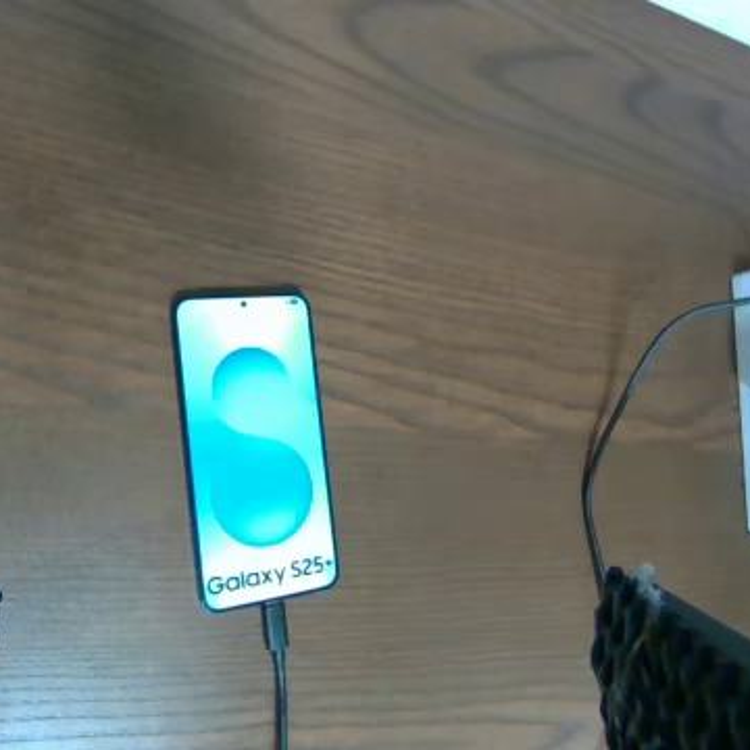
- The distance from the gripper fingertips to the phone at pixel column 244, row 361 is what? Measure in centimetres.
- 25.7 cm
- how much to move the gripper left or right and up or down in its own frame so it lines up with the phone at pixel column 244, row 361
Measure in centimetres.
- left 2.8 cm and down 7.4 cm
